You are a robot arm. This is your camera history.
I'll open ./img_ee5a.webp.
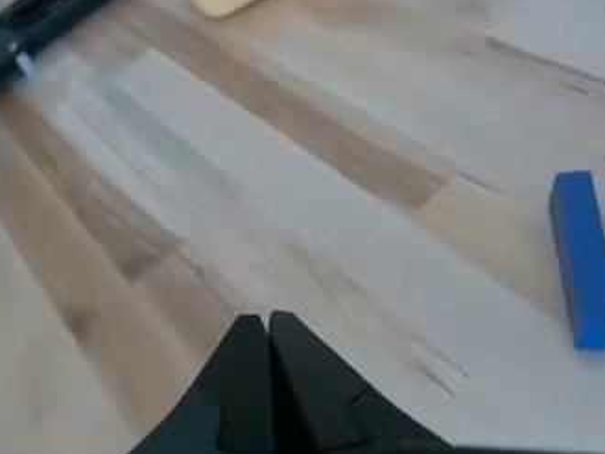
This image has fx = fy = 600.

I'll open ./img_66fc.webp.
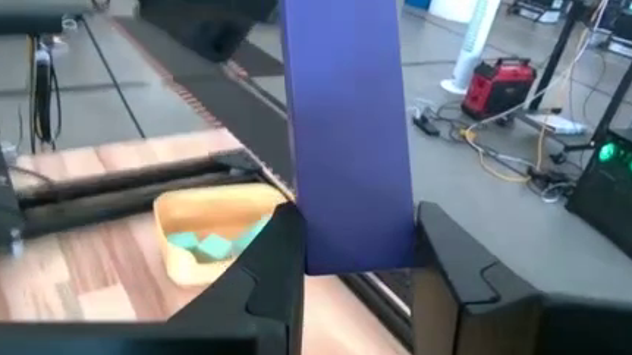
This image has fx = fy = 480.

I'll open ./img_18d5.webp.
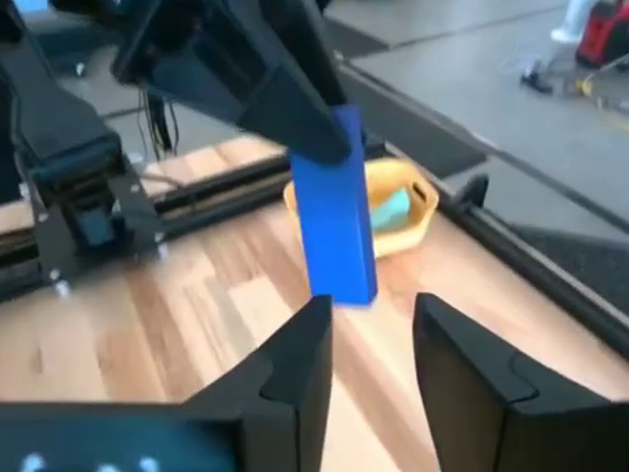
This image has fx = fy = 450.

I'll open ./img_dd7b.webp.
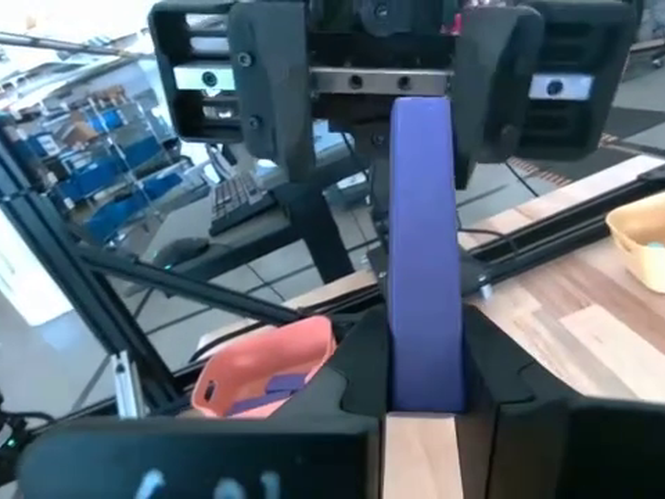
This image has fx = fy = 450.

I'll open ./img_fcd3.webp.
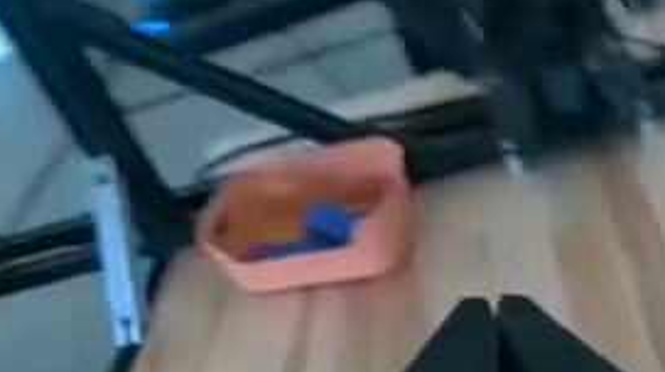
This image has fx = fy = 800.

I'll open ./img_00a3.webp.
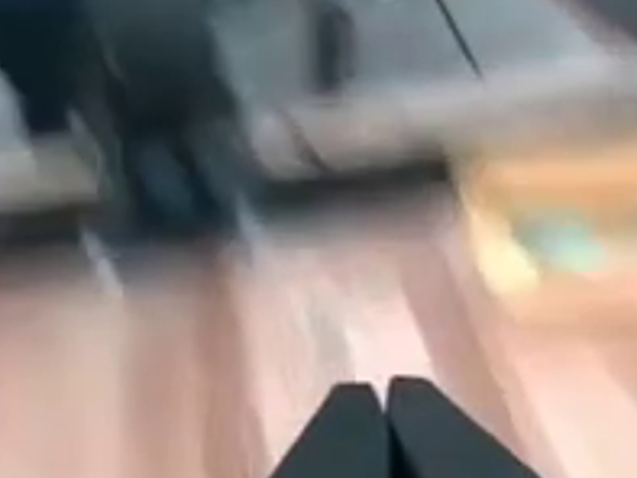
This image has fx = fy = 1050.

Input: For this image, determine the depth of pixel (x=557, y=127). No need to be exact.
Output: The distance from the camera to pixel (x=557, y=127) is 83 centimetres.
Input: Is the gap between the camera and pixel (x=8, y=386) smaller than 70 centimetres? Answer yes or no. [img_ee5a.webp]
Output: yes
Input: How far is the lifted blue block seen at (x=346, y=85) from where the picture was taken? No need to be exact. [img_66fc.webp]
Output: From the look of it, the lifted blue block seen at (x=346, y=85) is 11 centimetres from the camera.
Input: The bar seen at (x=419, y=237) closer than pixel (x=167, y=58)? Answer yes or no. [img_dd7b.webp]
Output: yes
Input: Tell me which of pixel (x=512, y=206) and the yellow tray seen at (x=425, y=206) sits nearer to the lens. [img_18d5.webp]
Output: Comparing pixel (x=512, y=206) with the yellow tray seen at (x=425, y=206), the nearer to the camera is the yellow tray seen at (x=425, y=206).
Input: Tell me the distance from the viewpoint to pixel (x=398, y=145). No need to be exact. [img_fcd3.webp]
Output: The camera depth at pixel (x=398, y=145) is 62 centimetres.
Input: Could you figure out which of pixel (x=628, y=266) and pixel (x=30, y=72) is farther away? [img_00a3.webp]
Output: In terms of distance to the camera, between pixel (x=628, y=266) and pixel (x=30, y=72) the larger belongs to pixel (x=30, y=72).
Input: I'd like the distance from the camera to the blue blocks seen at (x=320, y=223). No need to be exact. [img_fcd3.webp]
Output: From the lens, the blue blocks seen at (x=320, y=223) are about 61 centimetres away.
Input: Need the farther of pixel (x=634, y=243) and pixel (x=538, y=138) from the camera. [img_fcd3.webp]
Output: Ranking pixel (x=634, y=243) and pixel (x=538, y=138) by depth, the farther comes out as pixel (x=538, y=138).
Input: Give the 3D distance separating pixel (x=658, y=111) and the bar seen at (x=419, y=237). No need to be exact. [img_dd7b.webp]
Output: Taking depth into account, pixel (x=658, y=111) and the bar seen at (x=419, y=237) are 390 centimetres apart.
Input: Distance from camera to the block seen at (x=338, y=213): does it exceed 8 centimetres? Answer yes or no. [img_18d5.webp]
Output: yes
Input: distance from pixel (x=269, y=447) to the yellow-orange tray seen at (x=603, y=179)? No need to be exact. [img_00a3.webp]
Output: The direct distance between pixel (x=269, y=447) and the yellow-orange tray seen at (x=603, y=179) works out to 28 centimetres.
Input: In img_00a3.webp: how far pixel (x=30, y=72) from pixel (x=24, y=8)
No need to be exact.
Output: Pixel (x=30, y=72) and pixel (x=24, y=8) sit about 7 centimetres from each other.
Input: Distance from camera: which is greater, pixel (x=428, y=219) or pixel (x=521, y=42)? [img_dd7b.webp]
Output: Of pixel (x=428, y=219) and pixel (x=521, y=42), the more remote from the camera is pixel (x=521, y=42).
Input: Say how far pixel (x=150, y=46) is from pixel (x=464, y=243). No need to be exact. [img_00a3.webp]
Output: As the crow flies, pixel (x=150, y=46) to pixel (x=464, y=243) is 24 centimetres.
